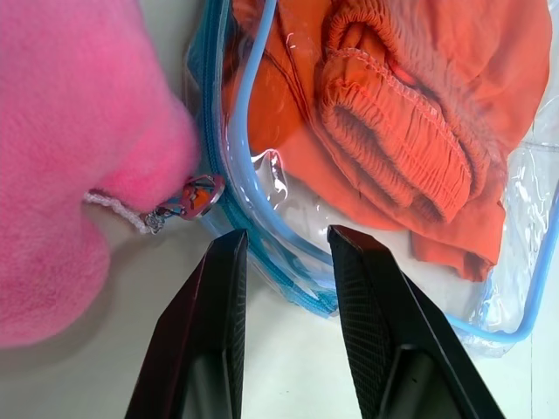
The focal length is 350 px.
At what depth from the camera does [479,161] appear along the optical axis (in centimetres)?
16.5

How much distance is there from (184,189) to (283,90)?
0.147ft

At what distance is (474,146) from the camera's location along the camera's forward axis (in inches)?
6.30

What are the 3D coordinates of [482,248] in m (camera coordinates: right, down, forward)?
(0.108, 0.020, 0.177)

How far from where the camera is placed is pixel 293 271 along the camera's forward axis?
120 millimetres

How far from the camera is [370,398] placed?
70mm

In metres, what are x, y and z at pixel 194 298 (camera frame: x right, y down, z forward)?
(-0.016, 0.017, 0.067)

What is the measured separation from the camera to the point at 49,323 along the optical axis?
8.0 cm

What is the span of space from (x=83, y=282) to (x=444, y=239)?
15.9 centimetres

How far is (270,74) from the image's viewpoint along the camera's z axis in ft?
0.359

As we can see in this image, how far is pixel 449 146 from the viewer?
0.471ft

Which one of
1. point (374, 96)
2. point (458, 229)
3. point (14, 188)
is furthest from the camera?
point (458, 229)

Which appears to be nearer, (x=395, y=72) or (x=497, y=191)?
(x=395, y=72)

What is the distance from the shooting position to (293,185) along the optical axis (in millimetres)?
134

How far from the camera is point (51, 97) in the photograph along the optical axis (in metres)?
0.060

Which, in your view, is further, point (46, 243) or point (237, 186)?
point (237, 186)

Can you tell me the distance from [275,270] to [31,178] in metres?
0.077

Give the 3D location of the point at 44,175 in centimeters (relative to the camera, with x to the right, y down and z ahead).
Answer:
(-4.2, -0.6, 6.3)

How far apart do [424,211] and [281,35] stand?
0.338ft

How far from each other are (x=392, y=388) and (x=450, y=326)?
0.050 feet

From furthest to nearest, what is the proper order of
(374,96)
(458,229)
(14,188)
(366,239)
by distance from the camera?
(458,229)
(374,96)
(366,239)
(14,188)

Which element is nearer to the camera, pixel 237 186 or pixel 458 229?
pixel 237 186

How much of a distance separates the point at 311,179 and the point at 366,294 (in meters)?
0.068
